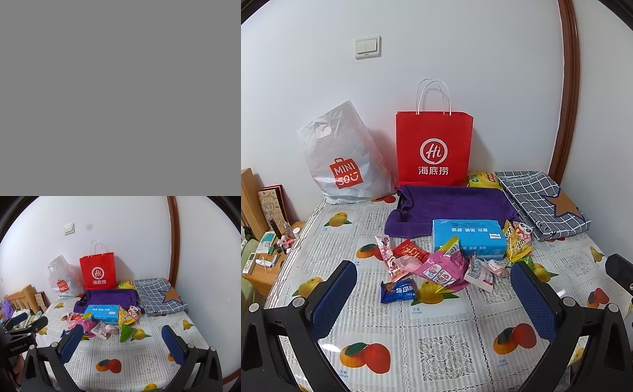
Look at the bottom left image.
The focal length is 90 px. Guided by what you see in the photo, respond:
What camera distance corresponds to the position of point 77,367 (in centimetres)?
22.4

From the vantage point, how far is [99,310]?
403 millimetres

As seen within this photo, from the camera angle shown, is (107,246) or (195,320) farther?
(107,246)

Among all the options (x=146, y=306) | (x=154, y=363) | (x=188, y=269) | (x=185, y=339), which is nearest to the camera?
(x=154, y=363)

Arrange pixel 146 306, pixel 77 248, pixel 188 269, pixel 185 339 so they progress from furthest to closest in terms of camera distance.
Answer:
pixel 77 248 → pixel 188 269 → pixel 146 306 → pixel 185 339

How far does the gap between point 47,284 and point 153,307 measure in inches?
38.05

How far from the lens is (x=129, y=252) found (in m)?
0.62

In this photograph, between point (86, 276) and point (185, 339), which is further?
point (86, 276)

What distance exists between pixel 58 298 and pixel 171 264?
967 mm

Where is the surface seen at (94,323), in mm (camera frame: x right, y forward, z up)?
(-115, 362, -102)

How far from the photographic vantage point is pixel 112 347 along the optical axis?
0.986 feet

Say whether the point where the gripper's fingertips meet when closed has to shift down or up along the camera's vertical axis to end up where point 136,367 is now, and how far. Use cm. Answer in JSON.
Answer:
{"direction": "down", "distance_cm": 18.3}

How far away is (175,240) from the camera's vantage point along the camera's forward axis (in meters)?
0.52

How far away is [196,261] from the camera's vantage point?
1.321 ft

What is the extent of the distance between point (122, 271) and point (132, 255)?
14.8 centimetres

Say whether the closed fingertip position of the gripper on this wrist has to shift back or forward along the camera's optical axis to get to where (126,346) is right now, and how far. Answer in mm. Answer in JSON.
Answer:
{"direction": "forward", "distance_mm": 175}

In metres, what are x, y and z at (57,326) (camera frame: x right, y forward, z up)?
(-0.338, 0.386, -0.147)

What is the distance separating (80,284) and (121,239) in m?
0.45

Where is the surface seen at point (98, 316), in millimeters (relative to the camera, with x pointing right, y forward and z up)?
(-101, 376, -76)

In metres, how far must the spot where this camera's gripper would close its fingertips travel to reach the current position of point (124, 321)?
0.25

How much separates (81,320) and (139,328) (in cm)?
24.9

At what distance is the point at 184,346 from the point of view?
6.2 centimetres

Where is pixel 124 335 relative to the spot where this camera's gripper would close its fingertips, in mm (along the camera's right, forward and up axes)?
(9, 192, -100)

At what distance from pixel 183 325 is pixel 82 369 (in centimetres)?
45.5

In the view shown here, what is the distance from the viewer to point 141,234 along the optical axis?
0.55m

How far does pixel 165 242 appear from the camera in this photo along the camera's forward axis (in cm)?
57.3

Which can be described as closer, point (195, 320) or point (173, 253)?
point (195, 320)
